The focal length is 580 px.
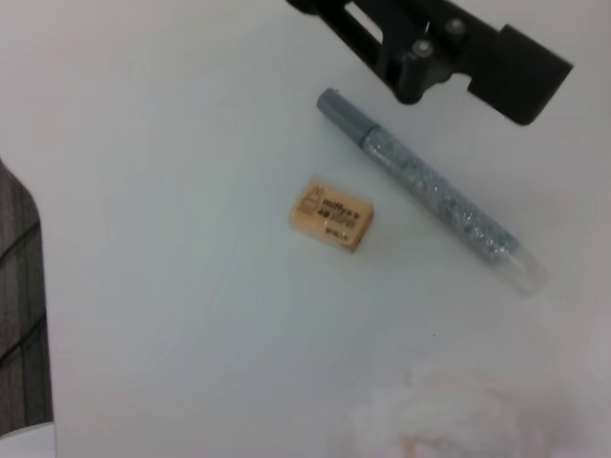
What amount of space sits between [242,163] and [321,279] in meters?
0.072

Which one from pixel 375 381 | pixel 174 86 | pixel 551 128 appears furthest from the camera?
pixel 174 86

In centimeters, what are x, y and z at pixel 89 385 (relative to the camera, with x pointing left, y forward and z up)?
(9.5, 25.0, -6.7)

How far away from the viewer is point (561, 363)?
0.223 meters

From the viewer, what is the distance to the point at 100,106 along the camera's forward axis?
1.010 feet

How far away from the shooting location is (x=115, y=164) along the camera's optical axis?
11.51 inches

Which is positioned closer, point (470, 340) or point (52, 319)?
point (470, 340)

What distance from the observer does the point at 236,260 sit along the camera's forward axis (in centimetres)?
26.2

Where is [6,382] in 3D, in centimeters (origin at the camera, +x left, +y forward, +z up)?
(43.5, 83.0, -21.6)

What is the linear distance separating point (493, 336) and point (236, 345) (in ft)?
0.346

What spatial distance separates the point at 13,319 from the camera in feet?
2.802

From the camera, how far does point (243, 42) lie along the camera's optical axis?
309mm

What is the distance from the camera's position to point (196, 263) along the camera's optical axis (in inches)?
10.40

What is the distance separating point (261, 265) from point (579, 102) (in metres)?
0.162

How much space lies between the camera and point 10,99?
320 millimetres

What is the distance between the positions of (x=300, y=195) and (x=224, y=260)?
46 mm

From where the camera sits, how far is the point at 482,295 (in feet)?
0.780

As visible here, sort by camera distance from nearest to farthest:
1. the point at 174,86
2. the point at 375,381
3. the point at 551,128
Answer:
the point at 375,381 → the point at 551,128 → the point at 174,86

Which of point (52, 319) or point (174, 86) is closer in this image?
point (52, 319)

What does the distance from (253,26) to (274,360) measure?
0.179 m

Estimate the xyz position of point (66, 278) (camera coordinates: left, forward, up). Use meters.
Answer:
(0.115, 0.272, -0.022)

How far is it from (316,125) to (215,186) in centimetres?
5.7
